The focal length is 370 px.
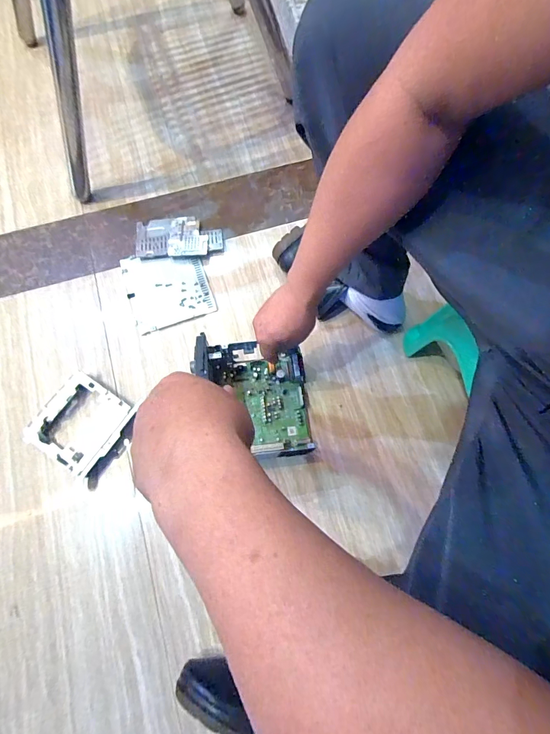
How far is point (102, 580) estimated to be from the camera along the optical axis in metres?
0.618

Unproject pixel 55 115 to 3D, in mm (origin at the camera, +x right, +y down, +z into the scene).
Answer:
(-542, -620, 913)

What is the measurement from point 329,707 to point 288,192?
0.856 m

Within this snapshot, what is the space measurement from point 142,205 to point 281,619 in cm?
86.5

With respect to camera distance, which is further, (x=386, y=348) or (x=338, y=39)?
(x=386, y=348)

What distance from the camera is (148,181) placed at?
830 mm

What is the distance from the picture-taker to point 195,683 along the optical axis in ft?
1.681

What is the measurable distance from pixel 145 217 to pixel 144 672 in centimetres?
83.7

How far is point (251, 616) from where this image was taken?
13.9 centimetres

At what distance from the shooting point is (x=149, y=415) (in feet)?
0.767

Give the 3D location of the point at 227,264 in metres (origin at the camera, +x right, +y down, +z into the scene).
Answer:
(-0.098, -0.211, 0.758)

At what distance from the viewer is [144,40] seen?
958 millimetres

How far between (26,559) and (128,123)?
3.098 ft

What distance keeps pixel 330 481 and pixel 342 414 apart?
120mm

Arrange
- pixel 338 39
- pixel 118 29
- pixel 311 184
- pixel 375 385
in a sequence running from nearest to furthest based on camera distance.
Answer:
1. pixel 338 39
2. pixel 375 385
3. pixel 311 184
4. pixel 118 29

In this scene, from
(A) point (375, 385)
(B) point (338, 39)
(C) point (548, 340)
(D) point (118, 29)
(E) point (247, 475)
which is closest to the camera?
(E) point (247, 475)

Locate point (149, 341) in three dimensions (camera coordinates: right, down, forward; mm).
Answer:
(-244, -50, 717)

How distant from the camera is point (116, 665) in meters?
0.579

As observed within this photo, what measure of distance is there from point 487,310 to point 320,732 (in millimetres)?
352

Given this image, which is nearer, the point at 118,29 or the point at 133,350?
the point at 133,350

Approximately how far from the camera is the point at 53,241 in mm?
786

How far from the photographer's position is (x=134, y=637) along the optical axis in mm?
591

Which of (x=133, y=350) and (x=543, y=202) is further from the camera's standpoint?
(x=133, y=350)
